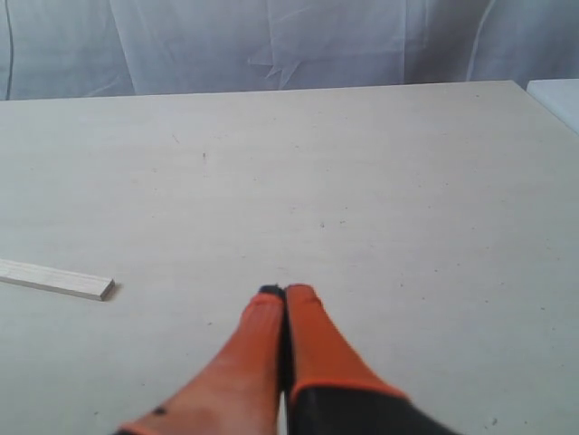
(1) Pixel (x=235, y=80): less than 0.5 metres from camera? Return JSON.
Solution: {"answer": false}
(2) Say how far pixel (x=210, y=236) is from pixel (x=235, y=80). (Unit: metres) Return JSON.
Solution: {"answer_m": 0.447}
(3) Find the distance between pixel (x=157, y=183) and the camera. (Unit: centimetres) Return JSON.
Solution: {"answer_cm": 47.9}
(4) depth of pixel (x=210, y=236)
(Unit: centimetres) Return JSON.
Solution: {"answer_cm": 40.6}
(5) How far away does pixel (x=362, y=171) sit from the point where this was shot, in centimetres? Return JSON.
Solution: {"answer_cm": 48.4}
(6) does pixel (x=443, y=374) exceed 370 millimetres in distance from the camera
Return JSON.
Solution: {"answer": false}
